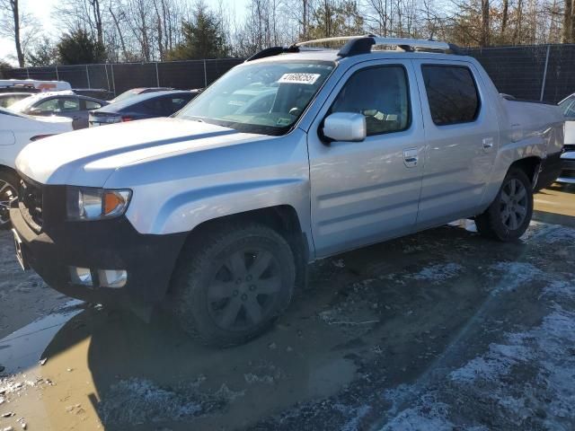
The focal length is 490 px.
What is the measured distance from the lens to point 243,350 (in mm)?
3299

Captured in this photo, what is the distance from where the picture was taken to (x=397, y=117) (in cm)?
395

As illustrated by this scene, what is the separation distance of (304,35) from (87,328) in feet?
81.5

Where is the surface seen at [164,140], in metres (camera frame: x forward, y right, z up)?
(3.15, -0.78, 0.48)

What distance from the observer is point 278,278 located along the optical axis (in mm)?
3359

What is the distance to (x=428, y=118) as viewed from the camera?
162 inches

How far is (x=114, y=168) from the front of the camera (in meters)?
2.73

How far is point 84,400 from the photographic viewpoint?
282cm

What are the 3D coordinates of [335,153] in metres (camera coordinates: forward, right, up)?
(3.46, 0.34, 0.44)

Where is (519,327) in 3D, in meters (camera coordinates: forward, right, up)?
(3.59, 1.69, -0.81)

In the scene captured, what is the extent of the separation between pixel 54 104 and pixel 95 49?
80.5 feet

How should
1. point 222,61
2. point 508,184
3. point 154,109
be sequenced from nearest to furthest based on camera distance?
point 508,184
point 154,109
point 222,61

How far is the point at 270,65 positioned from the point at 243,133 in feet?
3.47

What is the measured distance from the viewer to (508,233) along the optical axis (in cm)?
535

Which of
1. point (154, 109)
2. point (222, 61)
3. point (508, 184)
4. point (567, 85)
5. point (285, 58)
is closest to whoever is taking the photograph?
point (285, 58)

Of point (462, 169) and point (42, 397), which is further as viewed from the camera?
point (462, 169)

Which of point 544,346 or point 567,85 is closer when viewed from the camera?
point 544,346

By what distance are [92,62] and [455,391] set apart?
34.6 meters

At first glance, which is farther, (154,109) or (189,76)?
(189,76)

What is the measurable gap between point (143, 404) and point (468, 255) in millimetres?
3600

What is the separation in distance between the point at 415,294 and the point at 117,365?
94.4 inches

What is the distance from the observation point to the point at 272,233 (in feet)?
10.7

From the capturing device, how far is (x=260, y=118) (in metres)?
3.60
